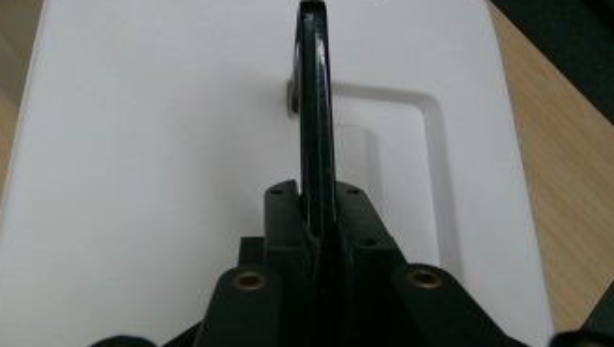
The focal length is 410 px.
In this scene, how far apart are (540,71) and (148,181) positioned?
425 mm

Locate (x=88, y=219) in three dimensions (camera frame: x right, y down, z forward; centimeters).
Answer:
(-5.7, 1.2, 10.2)

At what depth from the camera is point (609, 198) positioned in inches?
15.25

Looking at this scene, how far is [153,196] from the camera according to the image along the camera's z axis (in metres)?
0.11

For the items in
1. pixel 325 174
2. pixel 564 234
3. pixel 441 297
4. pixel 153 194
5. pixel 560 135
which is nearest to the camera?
pixel 441 297

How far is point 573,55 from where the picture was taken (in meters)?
1.44

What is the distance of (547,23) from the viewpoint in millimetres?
1459

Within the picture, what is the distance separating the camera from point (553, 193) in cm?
37.2

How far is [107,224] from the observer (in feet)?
0.34

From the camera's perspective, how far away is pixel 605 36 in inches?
59.54

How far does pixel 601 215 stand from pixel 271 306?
1.362 feet

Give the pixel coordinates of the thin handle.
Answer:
[312, 92]

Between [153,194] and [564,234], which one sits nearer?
[153,194]

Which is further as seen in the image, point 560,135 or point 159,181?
point 560,135

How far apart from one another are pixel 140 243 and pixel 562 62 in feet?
5.36

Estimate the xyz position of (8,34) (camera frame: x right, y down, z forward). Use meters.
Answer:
(-0.155, -0.073, 0.201)

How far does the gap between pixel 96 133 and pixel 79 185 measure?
0.058 ft

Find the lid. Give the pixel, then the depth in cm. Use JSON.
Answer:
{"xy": [153, 148], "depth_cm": 12.1}

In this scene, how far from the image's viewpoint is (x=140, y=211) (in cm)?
10.9
